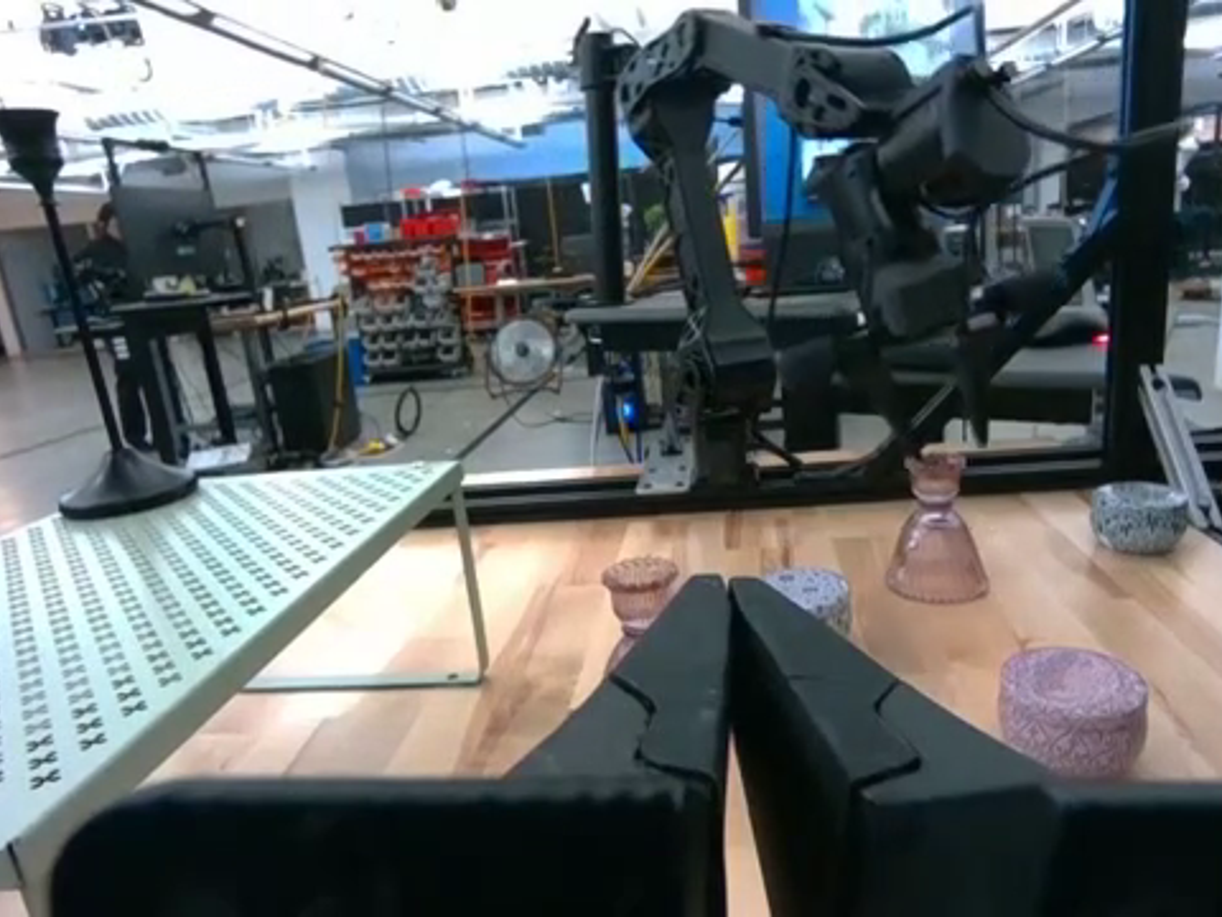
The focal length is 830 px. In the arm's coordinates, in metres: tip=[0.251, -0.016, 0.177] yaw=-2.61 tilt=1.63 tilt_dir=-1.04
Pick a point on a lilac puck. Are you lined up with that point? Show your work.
Lilac puck: pixel (1070, 691)
Spot straight below the gripper: below the picture
Gap right in the picture ~ 0.166 m
Gap up in the picture ~ 0.234 m
Picture right, in the arm's axes = (cos(yaw), sin(yaw)) = (cos(-2.61), sin(-2.61)) = (-0.862, -0.507)
Picture up, in the arm's axes = (-sin(yaw), cos(yaw)) = (0.507, -0.862)
Move = gap right * picture right + gap up * picture up = 0.166 * (-0.862, -0.507) + 0.234 * (0.507, -0.862) = (-0.024, -0.286) m
Target = tip + move = (0.251, -0.016) + (-0.024, -0.286) = (0.227, -0.302) m
Length of the move = sqrt((-0.024)**2 + (-0.286)**2) = 0.287 m
Lined up (within 0.02 m)? 0.287 >= 0.02, so no
